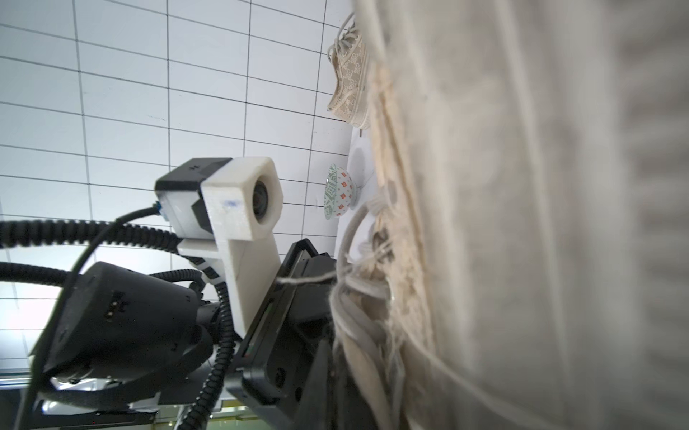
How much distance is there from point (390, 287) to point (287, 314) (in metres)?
0.075

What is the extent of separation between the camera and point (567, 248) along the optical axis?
0.049 metres

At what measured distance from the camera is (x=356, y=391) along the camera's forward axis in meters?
0.066

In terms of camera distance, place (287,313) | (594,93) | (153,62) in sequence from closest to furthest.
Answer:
(594,93) → (287,313) → (153,62)

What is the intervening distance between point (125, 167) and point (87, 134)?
0.294 feet

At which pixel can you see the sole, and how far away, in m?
[522, 223], 0.050 m

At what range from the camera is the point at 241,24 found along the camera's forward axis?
1.759 ft

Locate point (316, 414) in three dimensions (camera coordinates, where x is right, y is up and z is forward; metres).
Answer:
(-0.005, -0.046, 0.060)

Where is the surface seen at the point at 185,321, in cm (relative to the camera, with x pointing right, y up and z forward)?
(-10.4, -6.9, 16.8)

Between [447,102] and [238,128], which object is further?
[238,128]

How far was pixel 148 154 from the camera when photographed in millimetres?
559

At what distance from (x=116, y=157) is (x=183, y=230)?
0.619 m

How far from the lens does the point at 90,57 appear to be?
496 mm

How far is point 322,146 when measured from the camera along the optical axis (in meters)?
0.639

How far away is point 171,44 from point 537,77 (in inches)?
27.15

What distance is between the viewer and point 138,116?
538 millimetres

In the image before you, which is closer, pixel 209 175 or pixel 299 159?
pixel 209 175

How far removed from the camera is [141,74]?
1.709 ft
